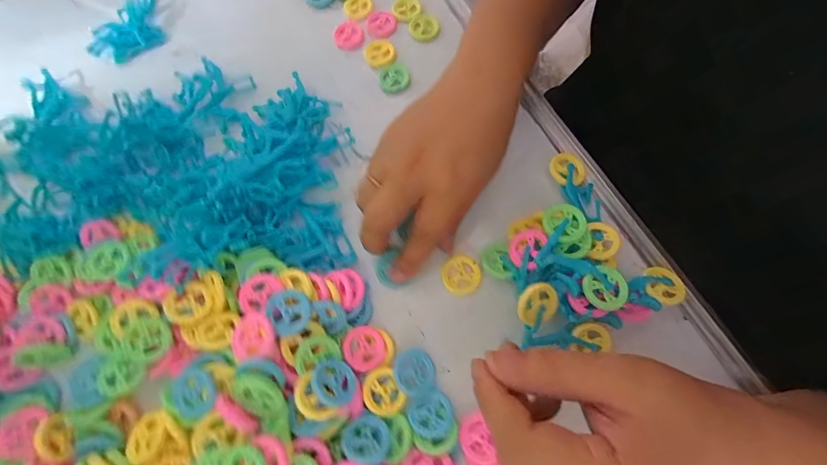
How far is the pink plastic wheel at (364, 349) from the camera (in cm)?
26.3
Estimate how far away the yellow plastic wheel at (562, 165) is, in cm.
30.8
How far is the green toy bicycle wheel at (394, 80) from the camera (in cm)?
35.2
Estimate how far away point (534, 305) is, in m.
0.248
